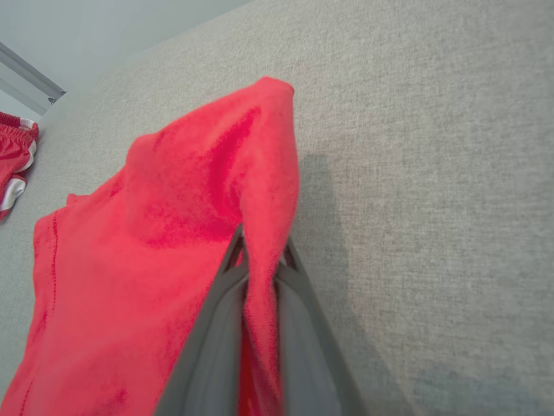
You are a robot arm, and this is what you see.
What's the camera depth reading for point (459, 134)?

14.1 centimeters

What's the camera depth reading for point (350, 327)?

12.8 centimeters

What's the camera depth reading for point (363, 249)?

13.8 centimeters

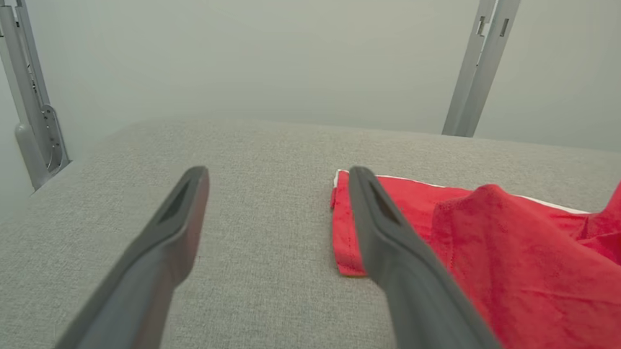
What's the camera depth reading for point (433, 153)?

45.7 centimeters

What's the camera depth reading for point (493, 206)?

23.9 centimeters

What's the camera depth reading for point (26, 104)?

68.0 centimeters

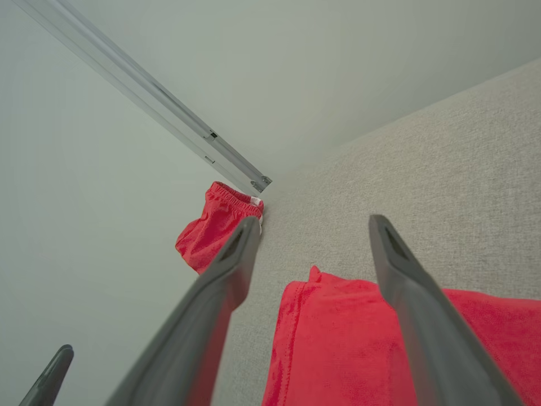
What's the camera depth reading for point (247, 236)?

9.9 centimeters

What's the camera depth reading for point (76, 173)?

78.8 centimeters

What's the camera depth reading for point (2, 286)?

66.8 centimeters

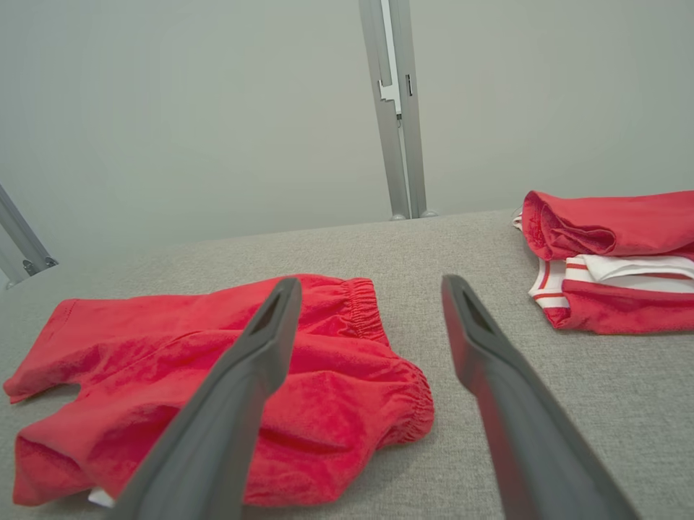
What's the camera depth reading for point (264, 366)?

8.3 centimeters

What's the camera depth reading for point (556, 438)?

6.0 centimeters

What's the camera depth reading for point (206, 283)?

39.2 centimeters

